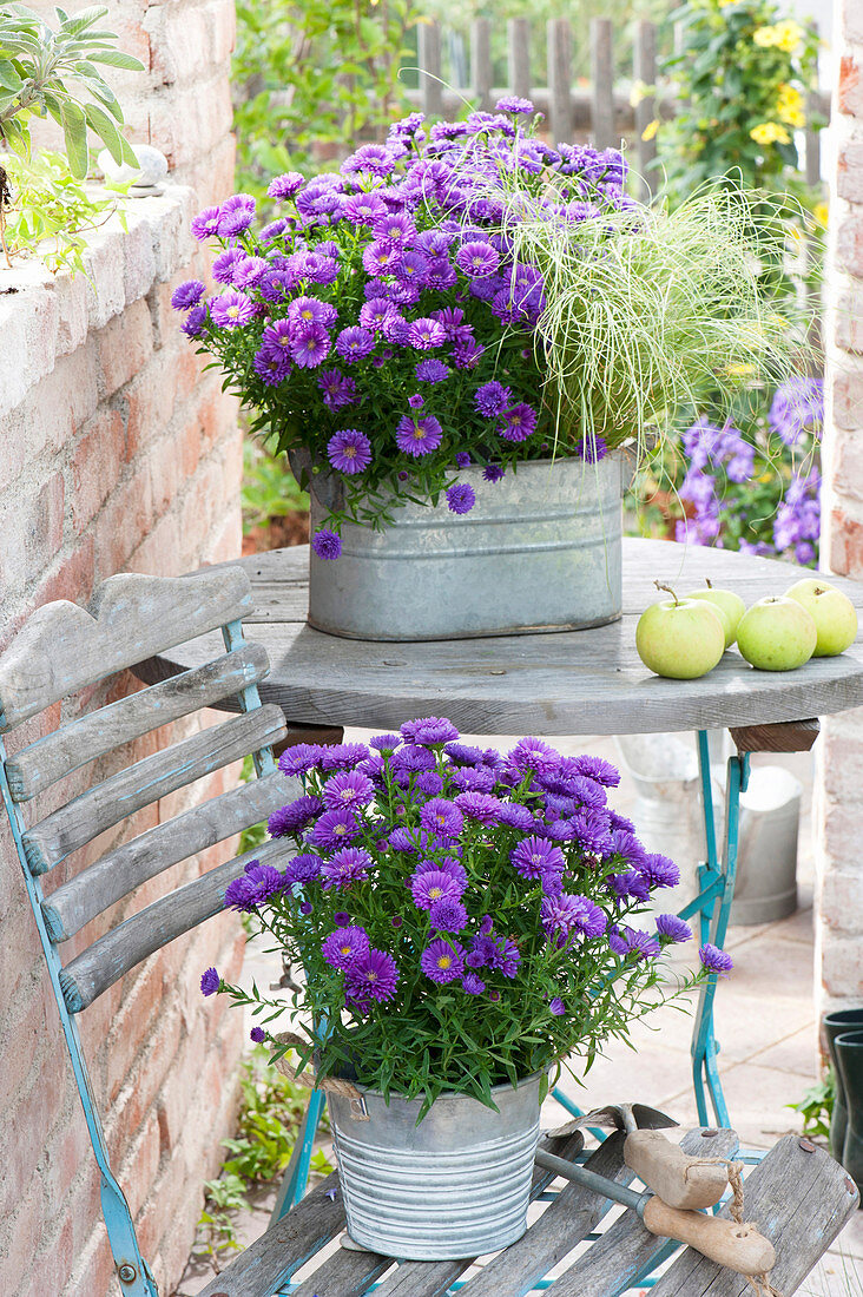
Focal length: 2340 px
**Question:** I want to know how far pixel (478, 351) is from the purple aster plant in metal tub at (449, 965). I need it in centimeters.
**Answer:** 62.9 centimeters

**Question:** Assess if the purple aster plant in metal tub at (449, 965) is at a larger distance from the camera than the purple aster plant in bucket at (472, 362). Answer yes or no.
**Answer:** No

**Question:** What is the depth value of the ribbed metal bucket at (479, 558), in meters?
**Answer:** 2.247 meters

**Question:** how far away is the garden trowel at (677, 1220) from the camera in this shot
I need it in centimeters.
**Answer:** 191.2 centimeters

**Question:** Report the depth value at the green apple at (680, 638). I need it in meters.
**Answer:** 2.120 meters

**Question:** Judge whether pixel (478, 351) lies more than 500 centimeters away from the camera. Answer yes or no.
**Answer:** No

